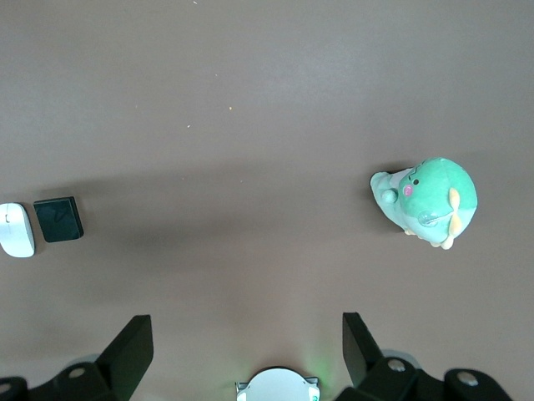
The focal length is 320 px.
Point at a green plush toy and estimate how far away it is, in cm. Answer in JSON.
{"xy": [429, 198], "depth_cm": 44.4}
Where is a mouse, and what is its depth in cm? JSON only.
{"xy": [17, 242], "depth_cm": 62.4}
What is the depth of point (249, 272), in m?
0.662
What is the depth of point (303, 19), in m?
0.539
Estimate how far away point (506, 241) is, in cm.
64.0
